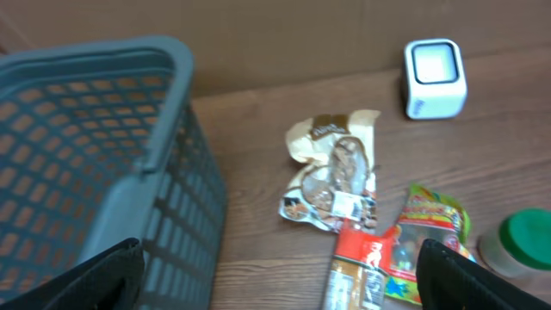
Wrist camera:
- What's the camera depth reading for the spot at pixel (89,237) in cm? Round it. Answer in a sentence.
- It's roughly 46 centimetres from the lens.
- What's the camera depth reading for the spot at pixel (228,69) in cm? Round it. Answer in a sentence.
- It's roughly 61 centimetres from the lens.
- What's the camera depth reading for the spot at pixel (127,65) in cm? Round it. Answer in a sentence.
- It's roughly 32 centimetres from the lens.
- What's the camera depth reading for the spot at pixel (238,269) in cm? Round it. Answer in a sentence.
- It's roughly 43 centimetres from the lens.
- What's the camera depth reading for the spot at pixel (178,181) in cm? Round it. Answer in a sentence.
- It's roughly 28 centimetres from the lens.
